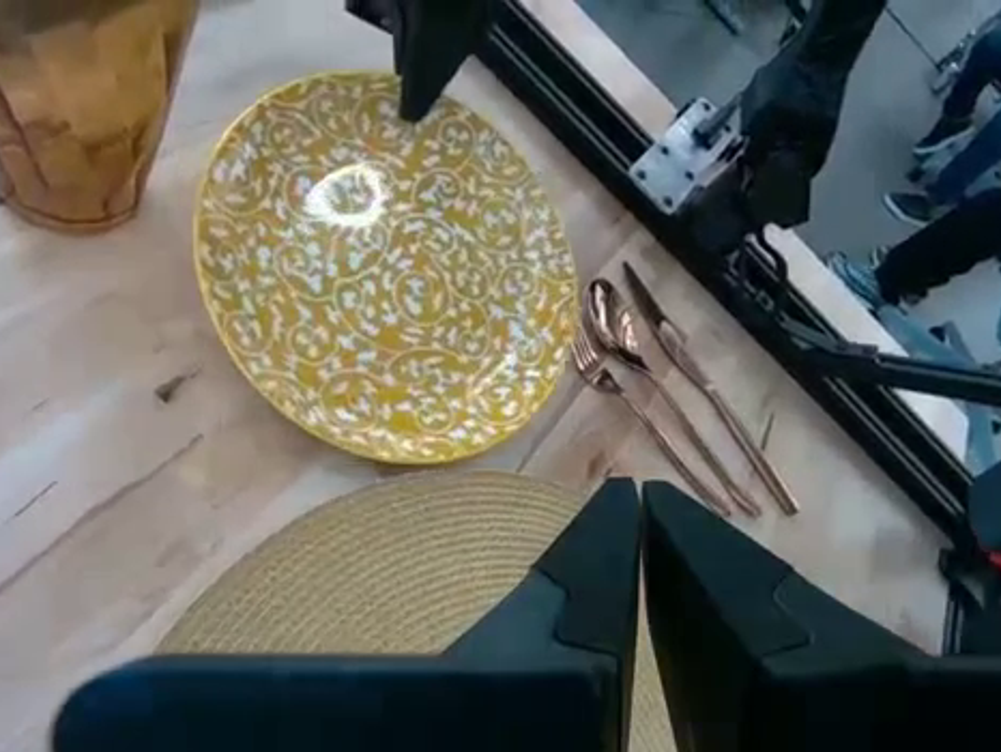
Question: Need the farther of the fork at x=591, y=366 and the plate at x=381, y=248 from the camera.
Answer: the fork

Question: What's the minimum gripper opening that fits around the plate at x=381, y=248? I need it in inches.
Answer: 8.7 in

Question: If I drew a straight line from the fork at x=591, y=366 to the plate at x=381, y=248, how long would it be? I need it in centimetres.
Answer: 16.0 cm

